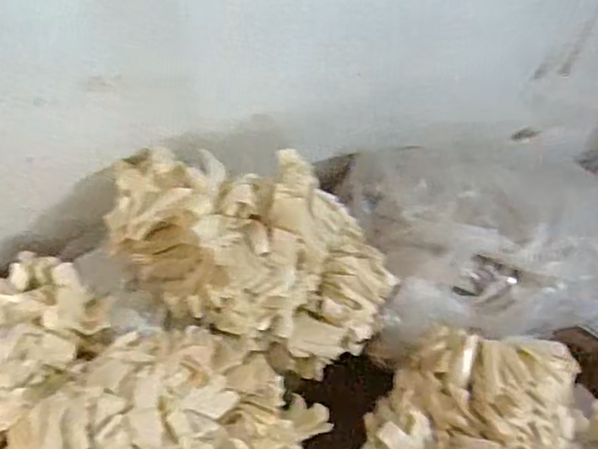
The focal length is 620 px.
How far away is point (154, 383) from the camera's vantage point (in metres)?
0.59

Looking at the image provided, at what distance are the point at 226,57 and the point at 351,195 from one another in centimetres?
24.1

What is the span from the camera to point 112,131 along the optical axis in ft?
2.47

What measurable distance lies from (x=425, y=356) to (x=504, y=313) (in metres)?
0.13

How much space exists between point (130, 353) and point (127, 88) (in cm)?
30.4

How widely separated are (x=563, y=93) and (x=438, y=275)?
1.105 ft

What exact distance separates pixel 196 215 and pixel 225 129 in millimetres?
167

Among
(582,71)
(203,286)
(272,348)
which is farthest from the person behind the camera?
(582,71)

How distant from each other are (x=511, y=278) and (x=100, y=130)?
1.758 feet

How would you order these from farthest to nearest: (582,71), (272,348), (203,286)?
(582,71)
(272,348)
(203,286)

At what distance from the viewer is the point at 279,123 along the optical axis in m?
0.82

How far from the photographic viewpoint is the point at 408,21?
31.32 inches

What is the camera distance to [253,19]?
2.436ft

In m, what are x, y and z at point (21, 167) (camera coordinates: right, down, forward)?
(-0.336, -0.069, 0.749)

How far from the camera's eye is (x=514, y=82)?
0.86 m

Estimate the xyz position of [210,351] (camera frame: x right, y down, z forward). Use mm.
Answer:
(-95, 136, 665)

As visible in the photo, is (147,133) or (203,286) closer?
(203,286)

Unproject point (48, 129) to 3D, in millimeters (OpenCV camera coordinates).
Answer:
(-295, -111, 728)

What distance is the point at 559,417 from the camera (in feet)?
2.33

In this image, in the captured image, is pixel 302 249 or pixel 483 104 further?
pixel 483 104

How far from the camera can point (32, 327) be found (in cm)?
63.3

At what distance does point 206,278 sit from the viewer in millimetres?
674

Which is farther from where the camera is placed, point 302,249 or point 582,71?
point 582,71
